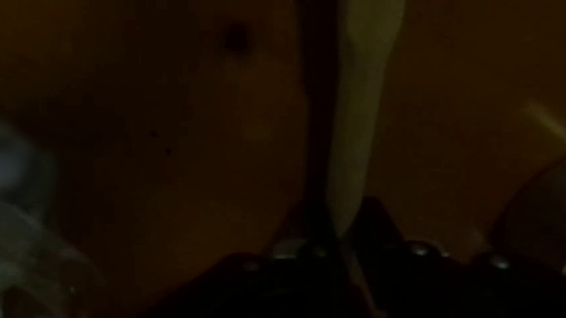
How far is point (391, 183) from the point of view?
174 millimetres

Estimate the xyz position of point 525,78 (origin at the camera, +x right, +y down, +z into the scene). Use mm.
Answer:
(77, -26, 161)

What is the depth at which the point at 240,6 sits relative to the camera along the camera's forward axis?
13.1cm

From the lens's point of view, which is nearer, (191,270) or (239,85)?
(239,85)

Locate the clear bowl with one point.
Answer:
[45, 247]

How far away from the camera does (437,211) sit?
0.19 meters

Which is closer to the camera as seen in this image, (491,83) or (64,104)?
(64,104)

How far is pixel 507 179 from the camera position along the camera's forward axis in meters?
0.18

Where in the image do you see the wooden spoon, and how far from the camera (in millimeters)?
(365, 37), 128 millimeters

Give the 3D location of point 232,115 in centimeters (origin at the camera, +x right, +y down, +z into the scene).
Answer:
(-1.5, -1.3, 14.8)

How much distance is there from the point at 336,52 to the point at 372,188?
0.05 meters

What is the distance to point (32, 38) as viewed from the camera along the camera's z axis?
0.410ft

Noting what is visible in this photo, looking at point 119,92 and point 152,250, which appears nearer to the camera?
point 119,92

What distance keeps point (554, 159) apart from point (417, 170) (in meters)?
0.05

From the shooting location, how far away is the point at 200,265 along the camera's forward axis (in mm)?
178

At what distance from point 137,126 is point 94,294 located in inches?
2.86

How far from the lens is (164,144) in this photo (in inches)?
5.87

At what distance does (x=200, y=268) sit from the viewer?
17.9 cm

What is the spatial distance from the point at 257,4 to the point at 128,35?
36 mm
